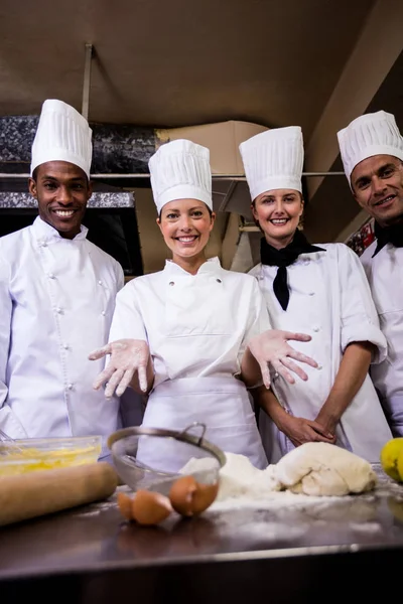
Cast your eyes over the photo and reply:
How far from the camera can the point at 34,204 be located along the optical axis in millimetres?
2754

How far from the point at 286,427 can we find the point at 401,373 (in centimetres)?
47

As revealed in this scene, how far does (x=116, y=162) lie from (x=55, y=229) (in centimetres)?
144

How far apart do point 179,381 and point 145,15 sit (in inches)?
81.8

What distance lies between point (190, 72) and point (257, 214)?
1619mm

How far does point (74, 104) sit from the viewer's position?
3.29 metres

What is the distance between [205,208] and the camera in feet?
5.48

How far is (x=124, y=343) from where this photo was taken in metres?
1.25

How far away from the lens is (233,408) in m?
1.44

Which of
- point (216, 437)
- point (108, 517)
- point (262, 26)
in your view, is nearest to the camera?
point (108, 517)

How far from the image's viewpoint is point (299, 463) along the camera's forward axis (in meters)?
0.82

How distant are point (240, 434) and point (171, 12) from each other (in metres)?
2.23

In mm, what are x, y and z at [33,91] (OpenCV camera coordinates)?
(-1083, -1362, 3143)

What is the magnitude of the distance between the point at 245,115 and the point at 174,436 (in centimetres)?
320

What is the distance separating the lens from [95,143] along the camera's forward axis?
3148mm

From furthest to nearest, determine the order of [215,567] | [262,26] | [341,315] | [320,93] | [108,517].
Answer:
1. [320,93]
2. [262,26]
3. [341,315]
4. [108,517]
5. [215,567]

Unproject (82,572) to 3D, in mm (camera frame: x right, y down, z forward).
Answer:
(-102, 231, 417)

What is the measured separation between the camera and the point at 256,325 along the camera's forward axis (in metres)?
1.58

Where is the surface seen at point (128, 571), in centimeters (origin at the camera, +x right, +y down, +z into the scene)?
(-6, 23, 42)

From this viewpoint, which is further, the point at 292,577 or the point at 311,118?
the point at 311,118

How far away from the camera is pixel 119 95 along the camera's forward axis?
10.5 ft

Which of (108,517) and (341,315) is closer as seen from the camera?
(108,517)

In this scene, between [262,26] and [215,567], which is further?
[262,26]
